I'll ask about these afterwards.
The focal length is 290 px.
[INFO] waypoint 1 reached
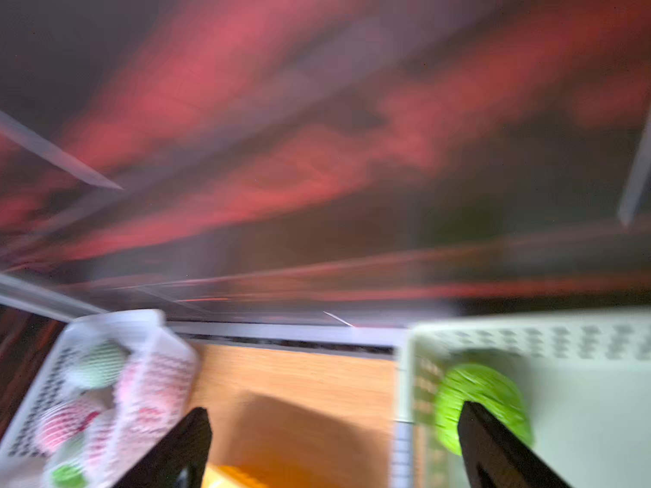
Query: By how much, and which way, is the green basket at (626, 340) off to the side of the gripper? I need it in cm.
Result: 18.8 cm right
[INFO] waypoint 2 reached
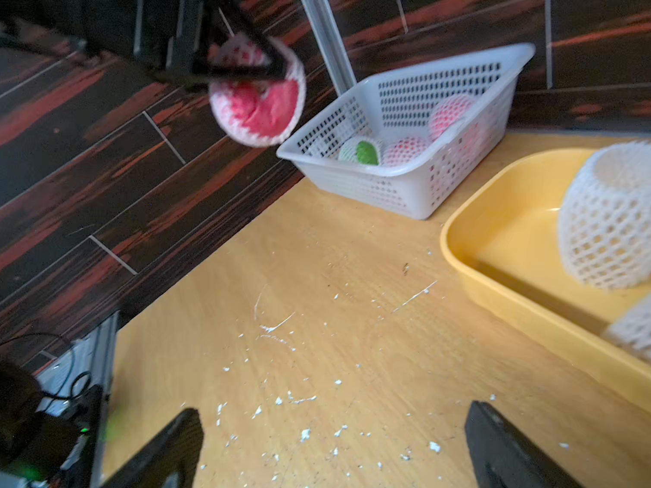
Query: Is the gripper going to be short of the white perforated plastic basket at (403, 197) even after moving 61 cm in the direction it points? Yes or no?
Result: No
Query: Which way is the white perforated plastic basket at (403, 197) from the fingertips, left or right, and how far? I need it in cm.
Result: 8.8 cm right
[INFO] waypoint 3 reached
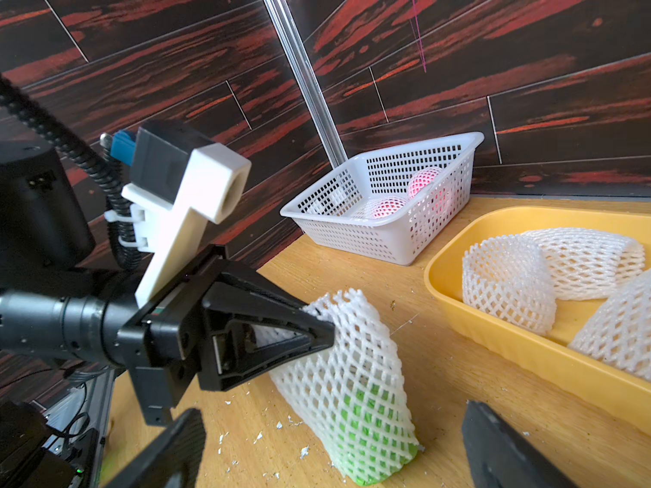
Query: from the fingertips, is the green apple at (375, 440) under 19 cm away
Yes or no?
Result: Yes
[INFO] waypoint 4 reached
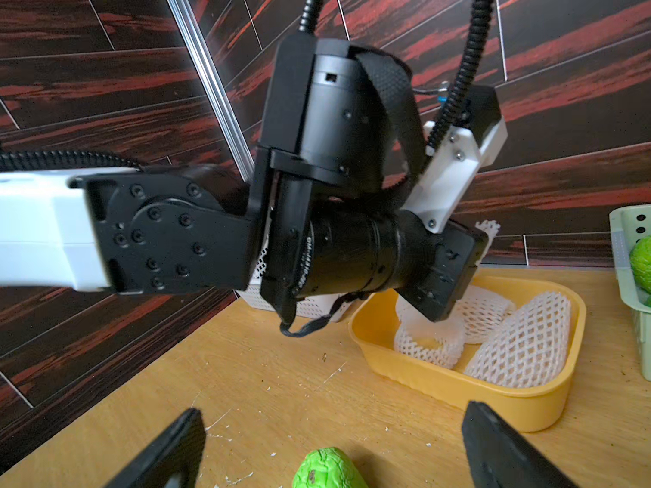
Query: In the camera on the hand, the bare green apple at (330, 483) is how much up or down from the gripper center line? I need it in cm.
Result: 16.7 cm down
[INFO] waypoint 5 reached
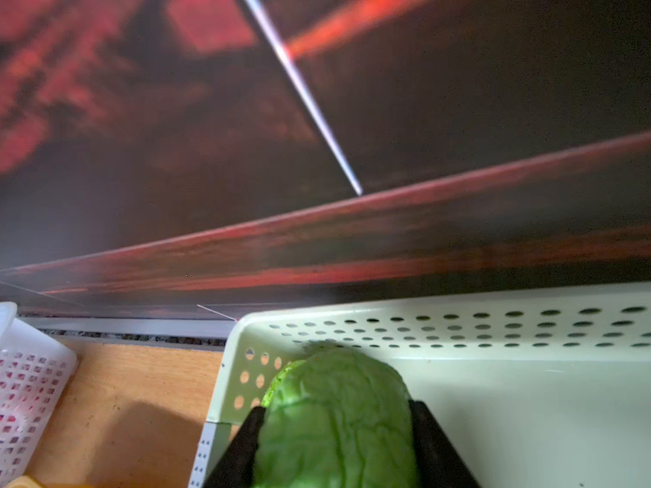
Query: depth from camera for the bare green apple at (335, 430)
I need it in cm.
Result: 7.4 cm
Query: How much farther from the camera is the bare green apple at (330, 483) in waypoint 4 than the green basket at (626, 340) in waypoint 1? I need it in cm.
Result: 4.6 cm
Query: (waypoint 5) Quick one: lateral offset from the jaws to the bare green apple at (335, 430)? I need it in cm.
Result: 0.1 cm right
